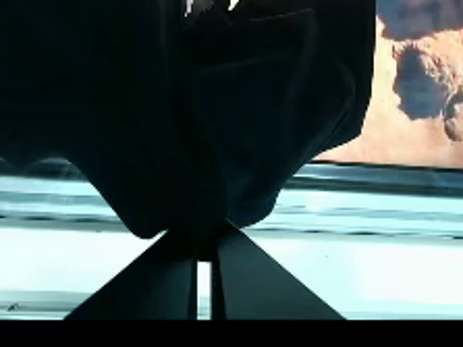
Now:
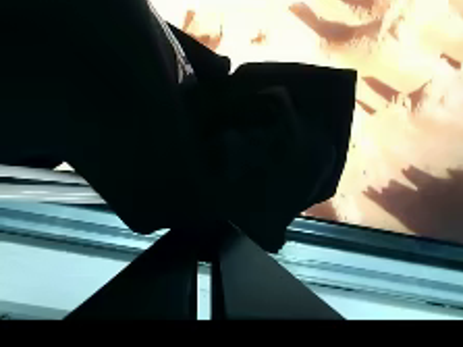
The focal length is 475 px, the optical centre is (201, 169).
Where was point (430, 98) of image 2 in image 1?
out of view
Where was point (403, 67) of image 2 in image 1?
out of view
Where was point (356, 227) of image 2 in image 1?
[369, 166]
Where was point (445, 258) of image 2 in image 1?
out of view
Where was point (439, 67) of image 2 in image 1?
out of view
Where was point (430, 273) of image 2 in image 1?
[452, 205]
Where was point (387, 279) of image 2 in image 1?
[405, 217]
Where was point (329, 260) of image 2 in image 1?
[341, 205]
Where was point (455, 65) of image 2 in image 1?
out of view
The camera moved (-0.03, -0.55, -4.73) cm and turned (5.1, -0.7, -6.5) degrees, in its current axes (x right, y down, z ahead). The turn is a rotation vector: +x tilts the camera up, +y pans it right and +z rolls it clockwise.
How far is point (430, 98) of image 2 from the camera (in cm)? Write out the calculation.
Same point in image 1: out of view, so can't triangulate
Depth by eye ~ 43.4 cm
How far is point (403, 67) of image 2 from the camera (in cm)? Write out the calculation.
Same point in image 1: out of view, so can't triangulate
Depth by eye ~ 42.6 cm
